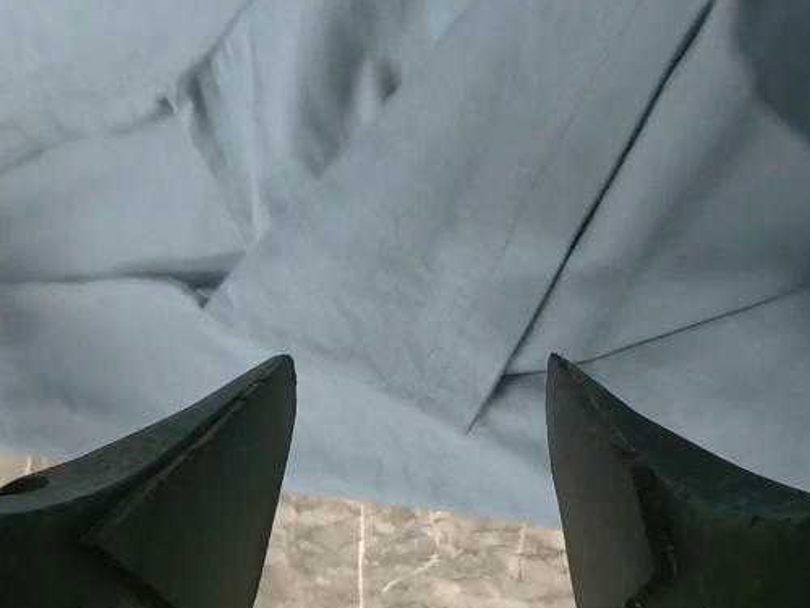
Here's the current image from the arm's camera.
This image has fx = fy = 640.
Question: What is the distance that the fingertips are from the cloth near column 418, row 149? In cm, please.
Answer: 9.1

